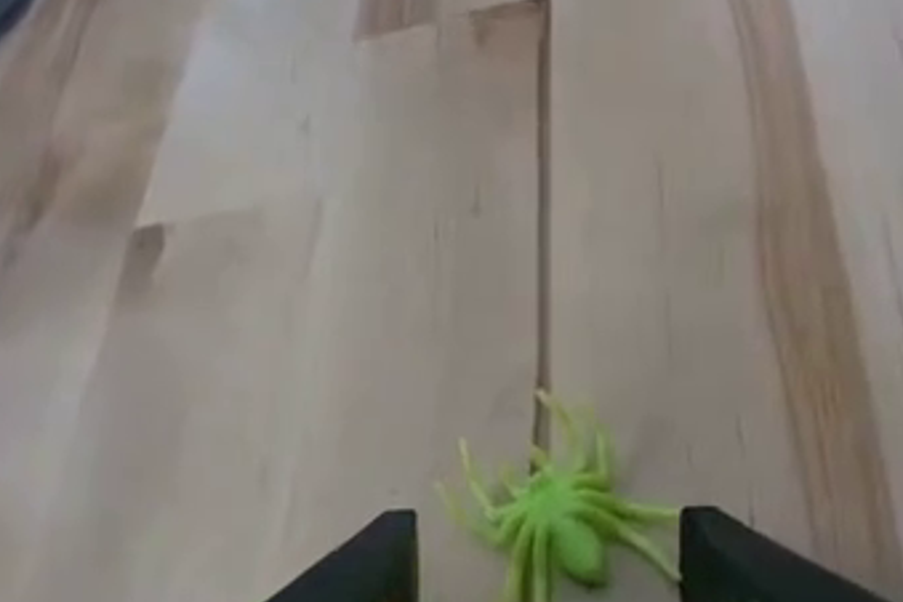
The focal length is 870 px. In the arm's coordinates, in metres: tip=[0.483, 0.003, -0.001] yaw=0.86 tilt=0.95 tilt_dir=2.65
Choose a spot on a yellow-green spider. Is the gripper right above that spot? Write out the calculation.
Yellow-green spider: pixel (552, 512)
Going straight down, the gripper lands at: (562, 564)
Gap right in the picture: about -0.001 m
Gap up in the picture: about 0.007 m
Picture right, in the arm's axes = (cos(yaw), sin(yaw)) = (cos(0.86), sin(0.86)) = (0.652, 0.758)
Picture up, in the arm's axes = (-sin(yaw), cos(yaw)) = (-0.758, 0.652)
Move = gap right * picture right + gap up * picture up = -0.001 * (0.652, 0.758) + 0.007 * (-0.758, 0.652) = (-0.006, 0.004) m
New position = tip + move = (0.483, 0.003) + (-0.006, 0.004) = (0.477, 0.007) m
Distance to move = sqrt((-0.006)^2 + 0.004^2) = 0.007 m
Lined up (within 0.02 m)? 0.007 < 0.02, so yes
